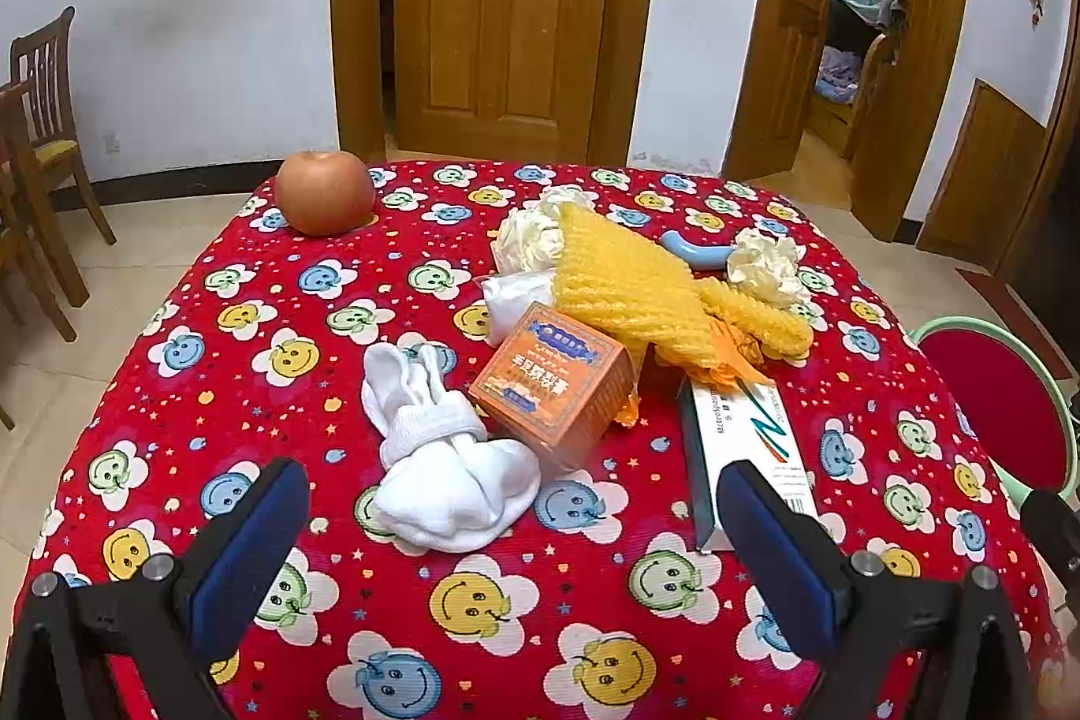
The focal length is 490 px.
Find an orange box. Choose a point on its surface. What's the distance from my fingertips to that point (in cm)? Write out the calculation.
Where the fingertips would meet: pixel (515, 448), depth ≈ 13.1 cm
Orange box: pixel (555, 382), depth ≈ 17.8 cm
Ahead = object depth − fingertip depth = 17.8 − 13.1 = 4.7 cm
Right of the fingertips ≈ 1.5 cm
Down from the fingertips ≈ -1.2 cm
Total distance = √(ahead² + right² + down²) = √(4.7² + 1.5² + (-1.2)²) = 5.1 cm
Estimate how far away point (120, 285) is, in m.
1.185
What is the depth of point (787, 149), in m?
2.042
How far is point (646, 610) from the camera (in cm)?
15.1
